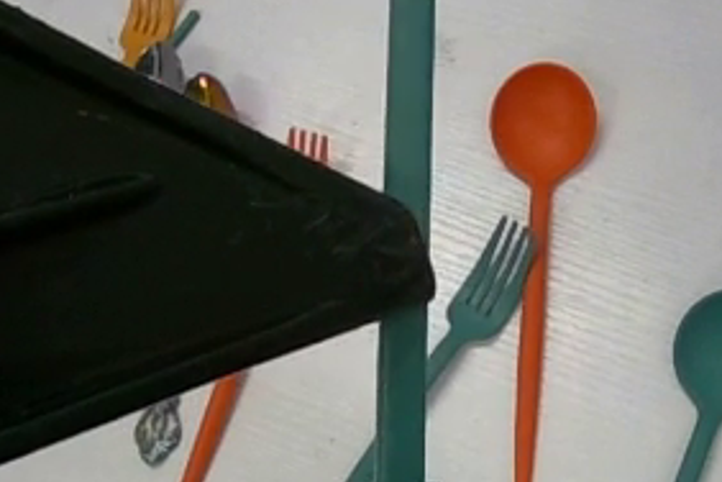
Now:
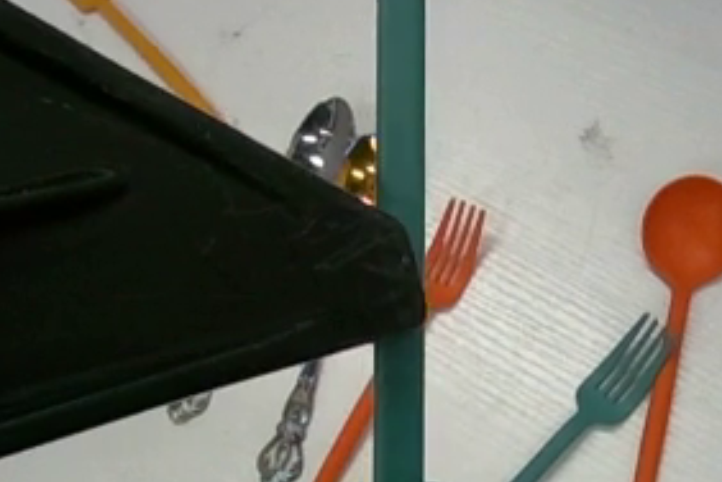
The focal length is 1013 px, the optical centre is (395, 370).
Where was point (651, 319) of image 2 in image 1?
[511, 222]
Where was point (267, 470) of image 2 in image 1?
[145, 441]
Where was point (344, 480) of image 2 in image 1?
[224, 440]
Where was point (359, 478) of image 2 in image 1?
[239, 435]
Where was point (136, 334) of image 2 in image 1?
moved
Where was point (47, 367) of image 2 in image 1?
moved
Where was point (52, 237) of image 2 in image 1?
moved
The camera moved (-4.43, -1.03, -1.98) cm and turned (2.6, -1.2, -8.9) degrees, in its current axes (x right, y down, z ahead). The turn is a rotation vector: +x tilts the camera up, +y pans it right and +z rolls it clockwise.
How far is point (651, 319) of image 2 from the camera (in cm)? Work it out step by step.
Same point in image 1: (511, 222)
Lens distortion: small
Without the rotation = (511, 222) rotated by (-2.6, 1.2, 8.9) degrees = (550, 289)
Disparity in x = 550 - 651 = -101 px
Pixels from centre = 550 - 395 = 155 px
Depth = (focal length · move right - pixels from centre · move ahead) / disparity = (1013 · (-4.43) - 155 · (-1.98)) / (-101) = (-4487.59 - (-306.9)) / (-101) = -4180.69 / (-101) = 41.4 cm
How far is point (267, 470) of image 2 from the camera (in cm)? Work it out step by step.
Same point in image 1: (145, 441)
Lens distortion: small
Without the rotation = (145, 441) rotated by (-2.6, 1.2, 8.9) degrees = (155, 449)
Disparity in x = 155 - 267 = -112 px
Pixels from centre = 155 - 395 = -240 px
Depth = (focal length · move right - pixels from centre · move ahead) / disparity = (1013 · (-4.43) - (-240) · (-1.98)) / (-112) = (-4487.59 - 475.2) / (-112) = -4962.79 / (-112) = 44.3 cm
